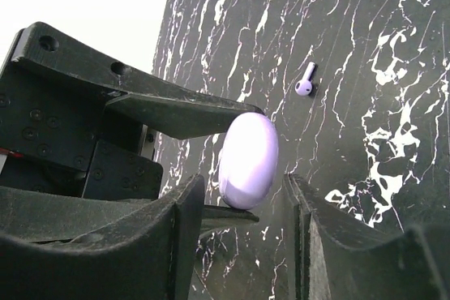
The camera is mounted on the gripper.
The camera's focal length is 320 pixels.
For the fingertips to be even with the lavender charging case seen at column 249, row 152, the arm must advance 0.2 inches.
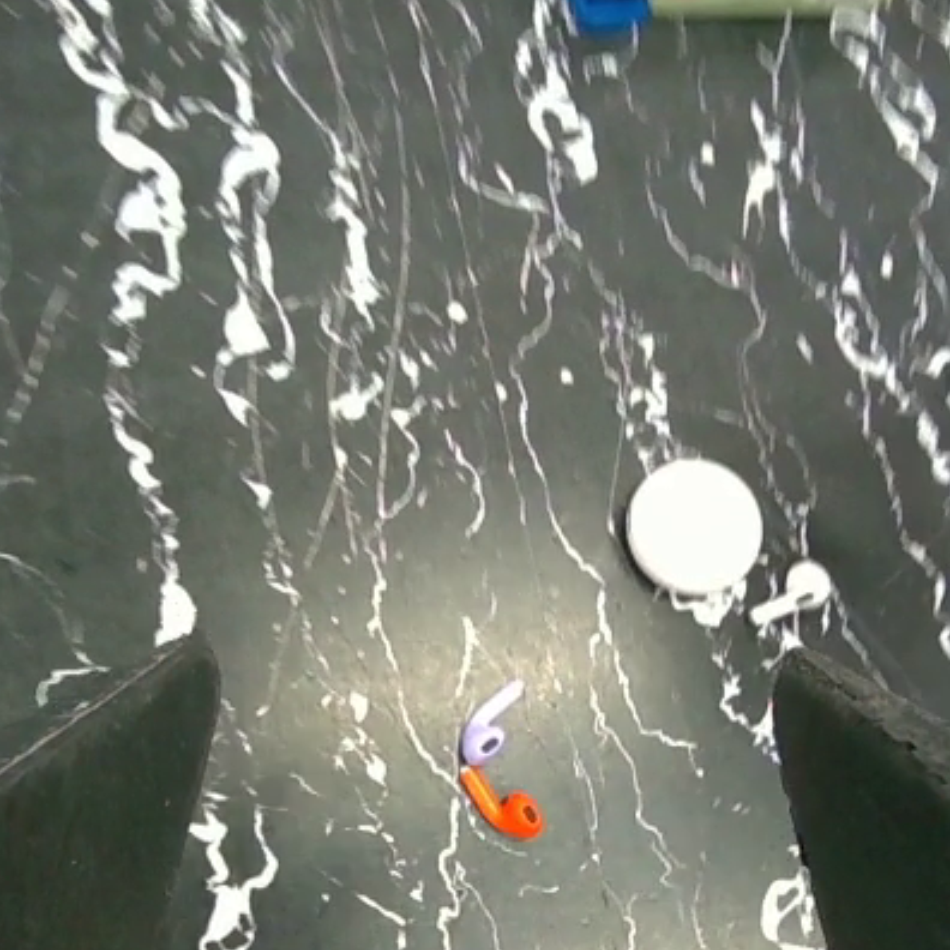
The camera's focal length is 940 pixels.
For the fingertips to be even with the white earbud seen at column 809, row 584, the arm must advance 5.2 inches.
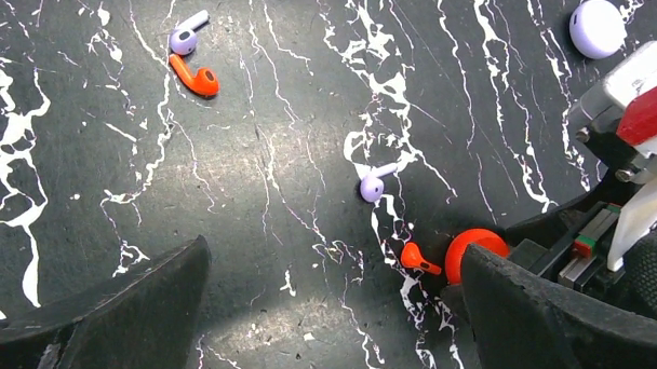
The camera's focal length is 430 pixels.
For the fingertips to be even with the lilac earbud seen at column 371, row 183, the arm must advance 3.9 inches.
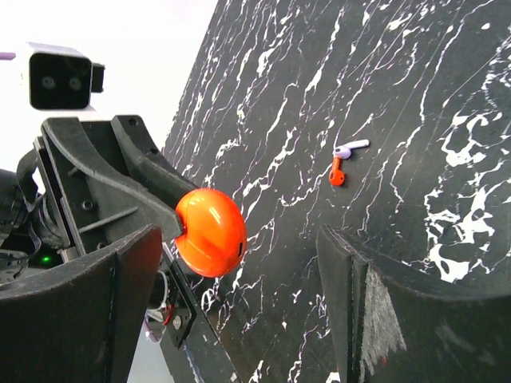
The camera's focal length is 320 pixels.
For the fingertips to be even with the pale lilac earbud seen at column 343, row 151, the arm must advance 5.5 inches.
